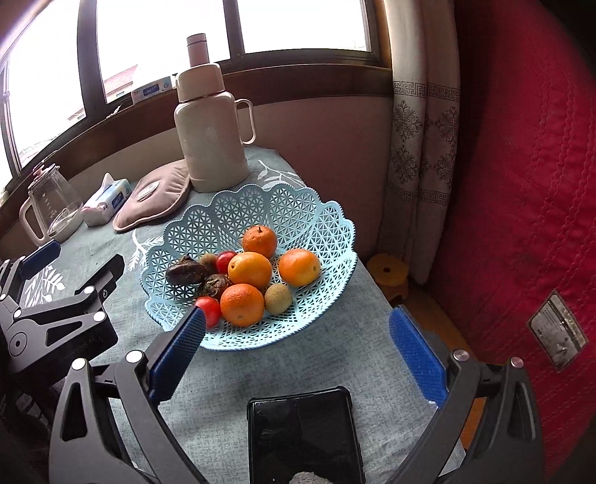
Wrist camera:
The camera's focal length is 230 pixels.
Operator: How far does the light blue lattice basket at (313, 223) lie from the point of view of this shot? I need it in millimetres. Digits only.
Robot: 264
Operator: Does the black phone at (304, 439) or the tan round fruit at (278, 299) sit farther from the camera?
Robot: tan round fruit
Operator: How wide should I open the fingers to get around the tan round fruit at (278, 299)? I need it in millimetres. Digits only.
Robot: 25
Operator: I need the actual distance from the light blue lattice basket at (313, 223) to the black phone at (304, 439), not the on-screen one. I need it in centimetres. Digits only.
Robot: 21.8
